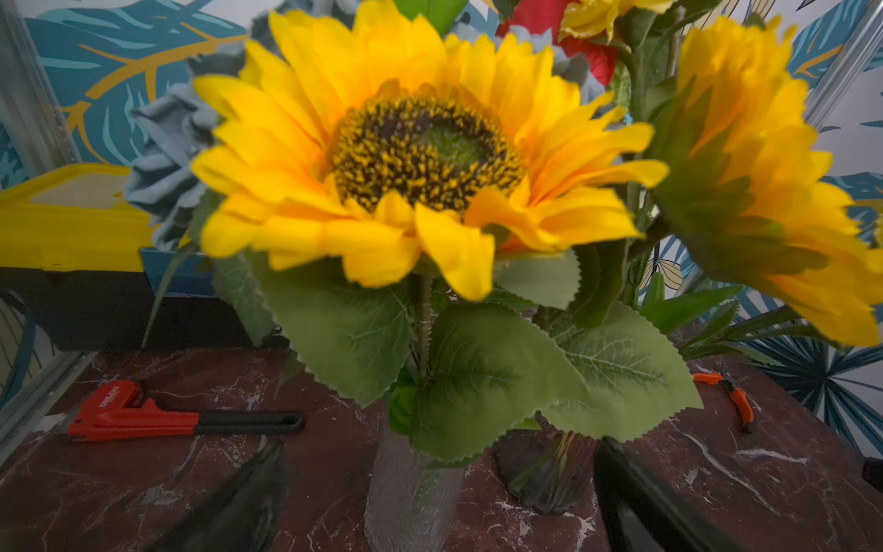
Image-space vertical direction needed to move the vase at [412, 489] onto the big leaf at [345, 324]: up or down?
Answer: Up
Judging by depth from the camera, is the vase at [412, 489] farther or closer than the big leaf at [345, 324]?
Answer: Farther
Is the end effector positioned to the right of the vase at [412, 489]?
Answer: Yes
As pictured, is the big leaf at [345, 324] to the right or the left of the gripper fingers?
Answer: Left
